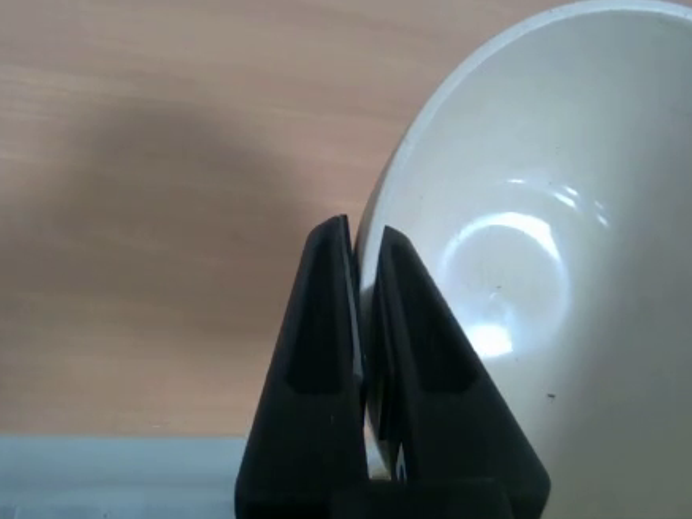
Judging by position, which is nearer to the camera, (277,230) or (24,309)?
(24,309)

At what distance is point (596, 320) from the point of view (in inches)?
7.08

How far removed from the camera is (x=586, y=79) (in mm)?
144

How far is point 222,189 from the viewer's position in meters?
0.30

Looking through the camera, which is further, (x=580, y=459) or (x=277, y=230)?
(x=277, y=230)

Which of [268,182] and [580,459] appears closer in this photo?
[580,459]

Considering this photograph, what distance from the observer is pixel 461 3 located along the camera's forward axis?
0.53 m

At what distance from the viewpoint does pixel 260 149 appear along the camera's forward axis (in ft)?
1.07

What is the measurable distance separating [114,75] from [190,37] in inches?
2.71

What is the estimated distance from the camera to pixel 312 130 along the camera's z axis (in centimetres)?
35.4

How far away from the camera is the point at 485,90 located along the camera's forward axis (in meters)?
0.14

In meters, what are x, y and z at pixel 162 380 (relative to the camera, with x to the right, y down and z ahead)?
(-0.084, 0.055, 0.233)

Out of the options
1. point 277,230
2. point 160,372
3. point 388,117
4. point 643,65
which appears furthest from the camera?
point 388,117

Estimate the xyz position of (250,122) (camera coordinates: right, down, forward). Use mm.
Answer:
(-62, -89, 337)

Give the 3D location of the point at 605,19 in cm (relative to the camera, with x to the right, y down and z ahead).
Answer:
(6.2, -5.7, 12.7)

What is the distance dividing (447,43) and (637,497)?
0.42m

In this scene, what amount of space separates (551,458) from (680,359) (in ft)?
0.17

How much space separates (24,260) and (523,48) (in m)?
0.23

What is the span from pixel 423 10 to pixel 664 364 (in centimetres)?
42.1

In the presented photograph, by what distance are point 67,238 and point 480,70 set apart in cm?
21.6

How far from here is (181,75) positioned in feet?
1.11

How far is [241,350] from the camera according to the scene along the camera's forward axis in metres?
0.25

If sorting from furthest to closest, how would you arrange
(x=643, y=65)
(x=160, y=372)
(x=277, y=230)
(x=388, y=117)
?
(x=388, y=117) → (x=277, y=230) → (x=160, y=372) → (x=643, y=65)
